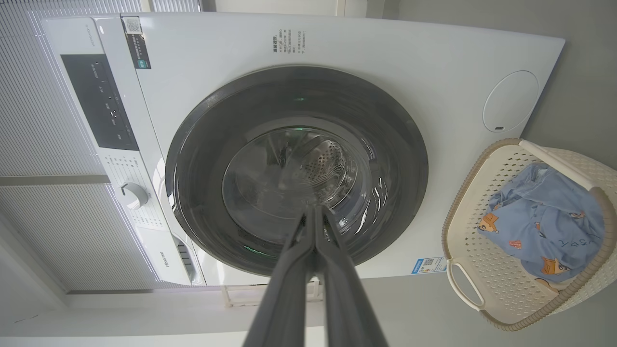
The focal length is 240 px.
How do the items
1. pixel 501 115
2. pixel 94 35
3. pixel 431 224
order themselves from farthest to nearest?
pixel 431 224
pixel 501 115
pixel 94 35

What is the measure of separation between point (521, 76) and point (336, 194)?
1.272 ft

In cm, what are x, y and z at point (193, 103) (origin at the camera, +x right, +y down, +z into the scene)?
(-17.9, -10.8, 36.5)

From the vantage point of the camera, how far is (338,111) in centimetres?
35.4

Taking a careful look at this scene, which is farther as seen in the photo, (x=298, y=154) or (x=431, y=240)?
(x=431, y=240)

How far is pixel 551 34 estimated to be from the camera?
396 millimetres

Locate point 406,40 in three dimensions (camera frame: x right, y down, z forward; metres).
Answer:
(0.143, -0.193, 0.337)

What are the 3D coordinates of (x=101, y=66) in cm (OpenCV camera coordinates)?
(-30.0, -15.4, 32.8)

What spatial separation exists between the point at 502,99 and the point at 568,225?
0.221 meters

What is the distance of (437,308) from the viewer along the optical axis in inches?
29.35

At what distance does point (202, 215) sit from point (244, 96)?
25.8 cm

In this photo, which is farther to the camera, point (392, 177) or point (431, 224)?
point (431, 224)

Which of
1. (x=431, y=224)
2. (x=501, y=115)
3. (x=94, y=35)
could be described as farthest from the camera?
(x=431, y=224)

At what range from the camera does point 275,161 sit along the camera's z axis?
463mm

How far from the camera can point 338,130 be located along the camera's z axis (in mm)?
388

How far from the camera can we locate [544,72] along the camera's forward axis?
37.5 centimetres

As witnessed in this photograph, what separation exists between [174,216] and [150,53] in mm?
297

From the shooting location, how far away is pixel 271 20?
1.036 feet

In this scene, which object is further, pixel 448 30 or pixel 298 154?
pixel 298 154

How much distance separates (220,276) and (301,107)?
1.591 ft

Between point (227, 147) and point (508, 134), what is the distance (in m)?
0.516

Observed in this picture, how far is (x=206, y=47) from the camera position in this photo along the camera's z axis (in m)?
0.327

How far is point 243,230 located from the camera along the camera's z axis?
0.511 m
